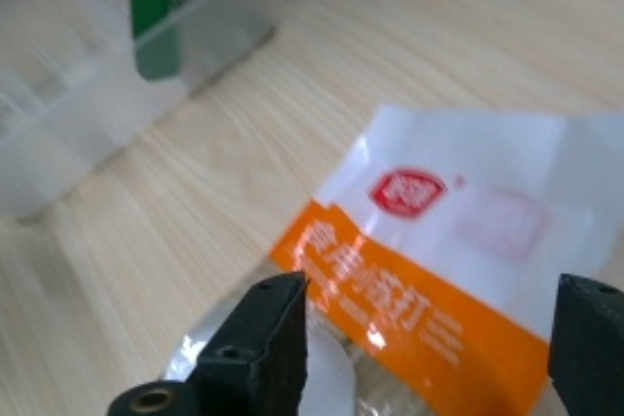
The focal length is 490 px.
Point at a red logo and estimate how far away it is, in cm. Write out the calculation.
Position in the image: (408, 195)
Edges: (387, 212), (427, 172)
Span in pixels = √((427 - 387)² + (212 - 172)²) = 57 px
Physical span ≈ 2.3 cm
Distance from the camera = focal length · physical span / span in pixels = 490 · 2.3 / 57 = 19.8 cm
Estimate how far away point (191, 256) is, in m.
0.258
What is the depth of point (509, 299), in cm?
14.5
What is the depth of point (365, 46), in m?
0.309
